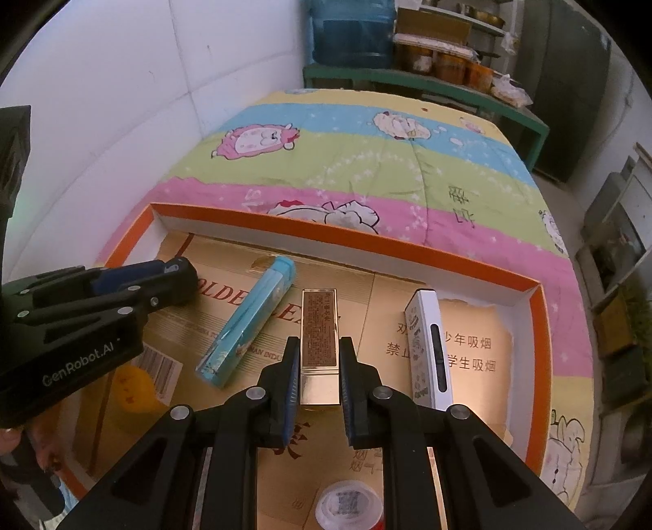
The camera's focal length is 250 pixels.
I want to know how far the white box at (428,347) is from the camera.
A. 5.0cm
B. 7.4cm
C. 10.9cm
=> C. 10.9cm
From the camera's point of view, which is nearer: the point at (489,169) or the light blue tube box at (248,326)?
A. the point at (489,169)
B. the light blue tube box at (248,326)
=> B. the light blue tube box at (248,326)
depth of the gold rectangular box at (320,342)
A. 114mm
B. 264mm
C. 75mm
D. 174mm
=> A. 114mm
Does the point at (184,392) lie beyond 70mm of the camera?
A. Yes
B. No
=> A. Yes
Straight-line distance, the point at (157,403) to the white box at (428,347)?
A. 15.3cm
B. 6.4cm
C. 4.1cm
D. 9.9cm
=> A. 15.3cm
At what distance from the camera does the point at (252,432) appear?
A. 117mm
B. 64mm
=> B. 64mm
